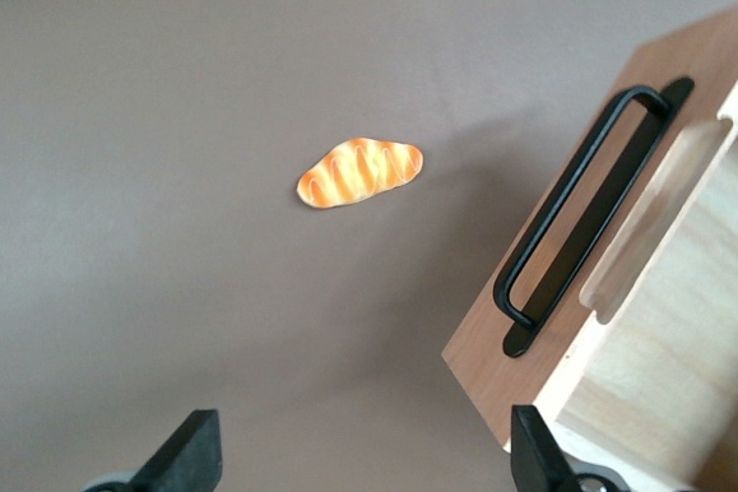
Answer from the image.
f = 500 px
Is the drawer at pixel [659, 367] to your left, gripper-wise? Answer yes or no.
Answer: No
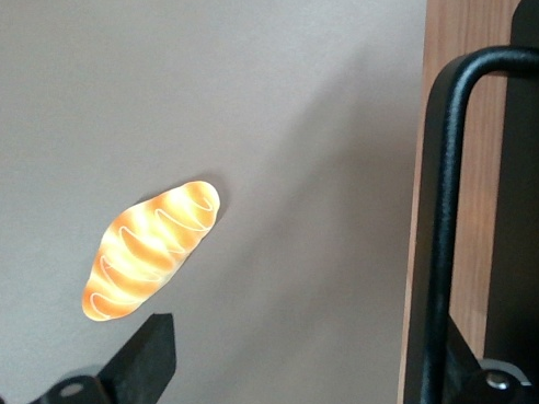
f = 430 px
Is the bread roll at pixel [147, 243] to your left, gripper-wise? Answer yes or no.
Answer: Yes
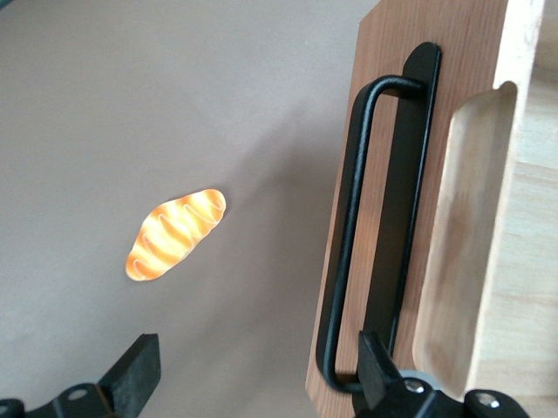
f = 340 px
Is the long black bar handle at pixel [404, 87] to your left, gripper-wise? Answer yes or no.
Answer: No
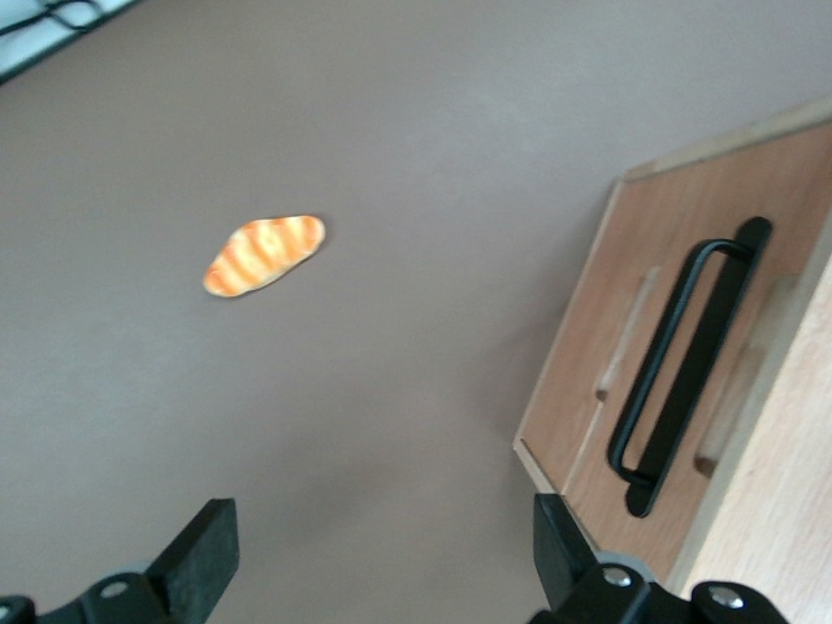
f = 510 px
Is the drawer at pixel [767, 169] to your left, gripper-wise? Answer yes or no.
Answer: No
